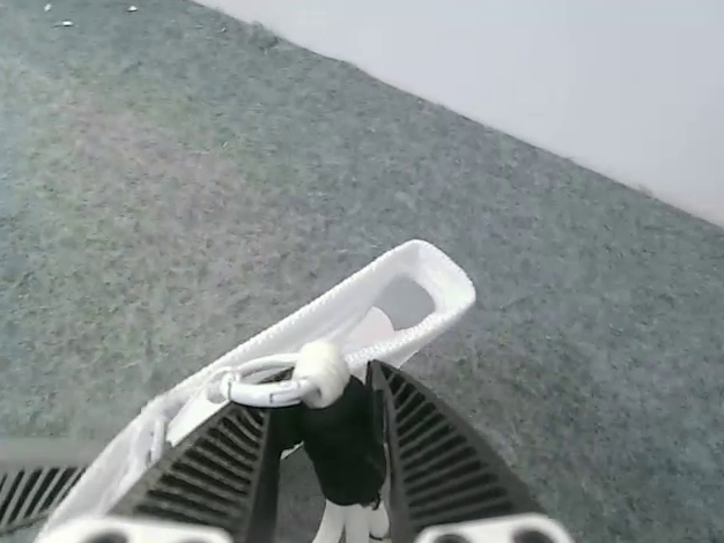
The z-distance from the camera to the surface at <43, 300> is 16.1 inches.
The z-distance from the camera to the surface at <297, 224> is 18.0 inches.
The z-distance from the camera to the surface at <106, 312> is 15.9 inches.
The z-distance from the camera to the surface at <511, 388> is 14.3 inches.
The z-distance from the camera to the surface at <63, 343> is 15.3 inches.
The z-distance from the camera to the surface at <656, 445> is 13.1 inches.
